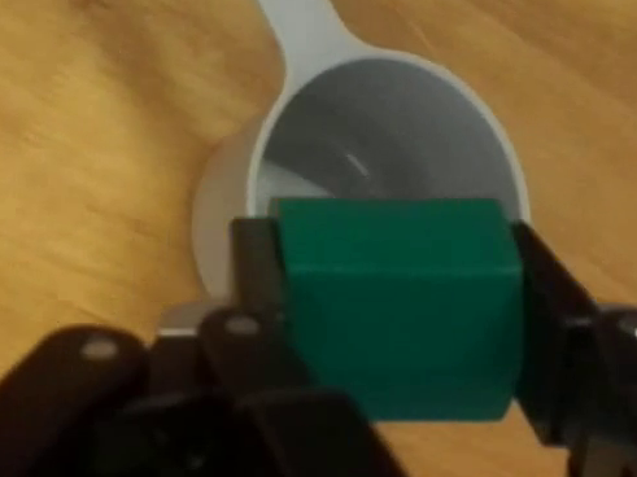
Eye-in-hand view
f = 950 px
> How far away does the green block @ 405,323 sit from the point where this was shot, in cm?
15.5 cm, roughly.
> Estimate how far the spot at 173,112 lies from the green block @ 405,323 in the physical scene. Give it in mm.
It's about 152 mm.
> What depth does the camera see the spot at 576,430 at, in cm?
About 13.7 cm from the camera.
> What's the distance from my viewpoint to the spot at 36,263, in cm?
The spot at 36,263 sits about 26.1 cm away.
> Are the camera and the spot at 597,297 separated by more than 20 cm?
Yes
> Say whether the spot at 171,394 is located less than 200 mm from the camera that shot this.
Yes
